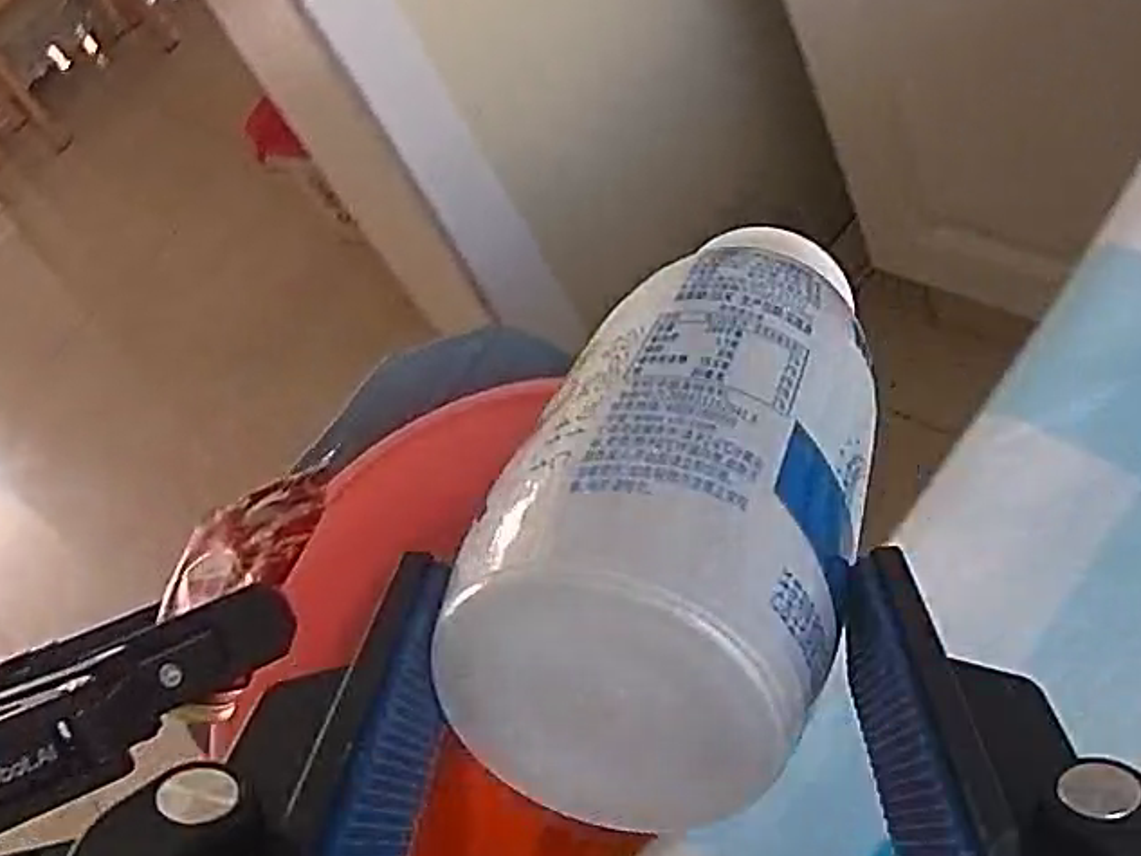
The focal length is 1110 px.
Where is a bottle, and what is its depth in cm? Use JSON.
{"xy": [653, 570], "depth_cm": 10.1}
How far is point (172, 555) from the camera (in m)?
1.215
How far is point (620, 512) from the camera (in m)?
0.107
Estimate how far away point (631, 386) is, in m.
0.124
